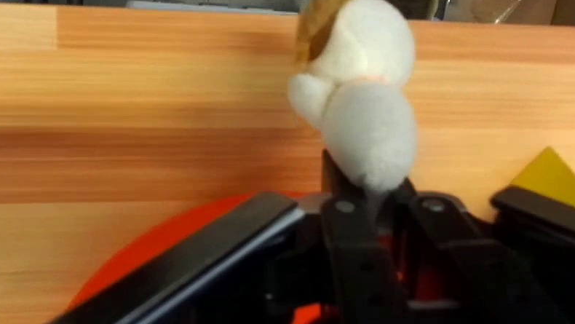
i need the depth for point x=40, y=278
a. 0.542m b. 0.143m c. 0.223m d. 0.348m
c. 0.223m
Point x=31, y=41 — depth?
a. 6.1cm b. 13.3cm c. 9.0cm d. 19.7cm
d. 19.7cm
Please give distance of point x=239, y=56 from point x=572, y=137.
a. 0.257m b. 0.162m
b. 0.162m
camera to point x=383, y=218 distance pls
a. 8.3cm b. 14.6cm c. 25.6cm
b. 14.6cm
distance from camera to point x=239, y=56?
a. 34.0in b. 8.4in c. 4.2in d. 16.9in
b. 8.4in
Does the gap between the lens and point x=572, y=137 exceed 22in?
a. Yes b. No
b. No
